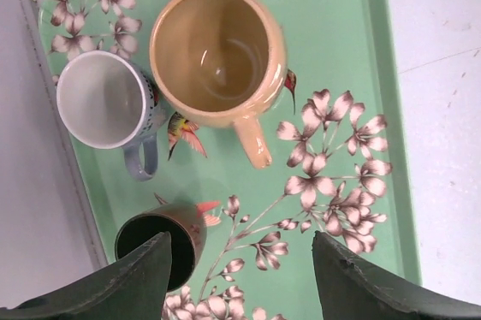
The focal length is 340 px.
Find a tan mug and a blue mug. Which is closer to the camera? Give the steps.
Tan mug: pixel (219, 51), depth ≈ 29.8 cm
Blue mug: pixel (110, 106), depth ≈ 25.9 cm
Depths: 25.9 < 29.8
Answer: blue mug
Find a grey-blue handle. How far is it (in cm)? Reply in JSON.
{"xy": [141, 173], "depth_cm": 26.9}
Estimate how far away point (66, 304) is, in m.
0.074
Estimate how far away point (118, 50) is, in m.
0.316
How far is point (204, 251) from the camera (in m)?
0.349
